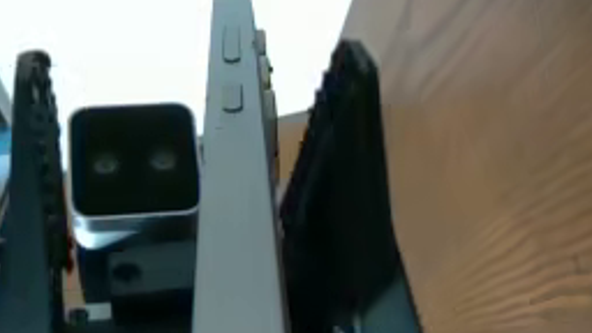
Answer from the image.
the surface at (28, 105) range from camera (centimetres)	15.7
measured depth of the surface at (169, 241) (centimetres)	21.5
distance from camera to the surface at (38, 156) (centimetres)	15.0
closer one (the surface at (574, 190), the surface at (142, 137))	surface at (142, 137)
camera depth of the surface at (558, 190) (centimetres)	48.1
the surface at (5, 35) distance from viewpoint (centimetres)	64.5
